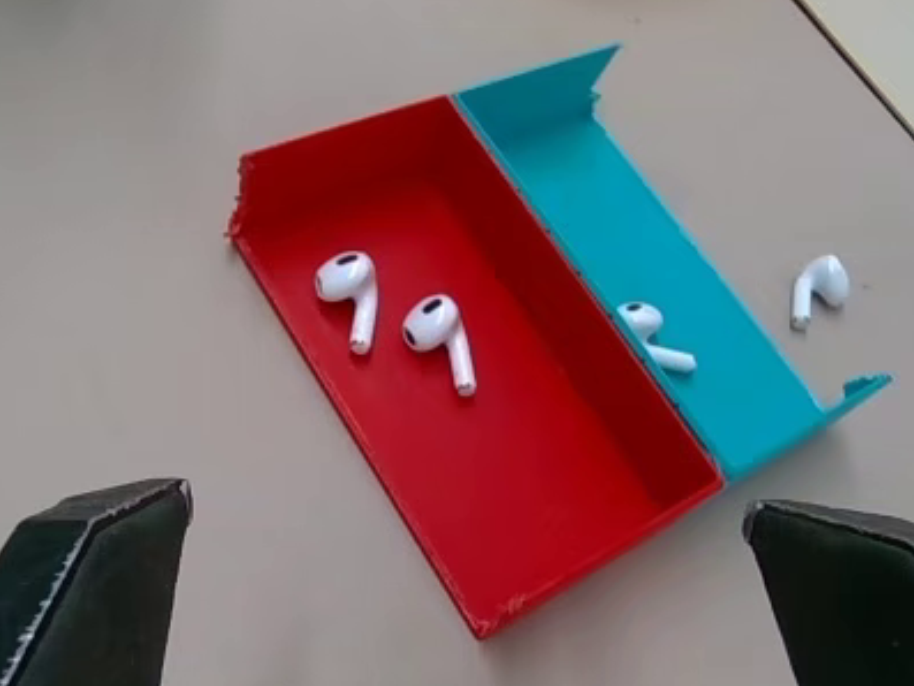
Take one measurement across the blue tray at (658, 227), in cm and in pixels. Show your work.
Real span: about 15.1 cm
Opposite edges: (542, 67), (809, 434)
Span in the image = sqrt((809 - 542)^2 + (434 - 67)^2) = 454 px
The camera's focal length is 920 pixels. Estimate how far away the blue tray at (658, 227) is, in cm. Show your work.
Depth = focal length * real span / span in the image = 920 * 15.1 / 454 = 30.6 cm
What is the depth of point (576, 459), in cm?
27.1
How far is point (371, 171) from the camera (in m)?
0.29
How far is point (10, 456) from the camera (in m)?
0.24
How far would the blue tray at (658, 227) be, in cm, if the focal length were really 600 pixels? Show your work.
Depth = focal length * real span / span in the image = 600 * 15.1 / 454 = 20.0 cm
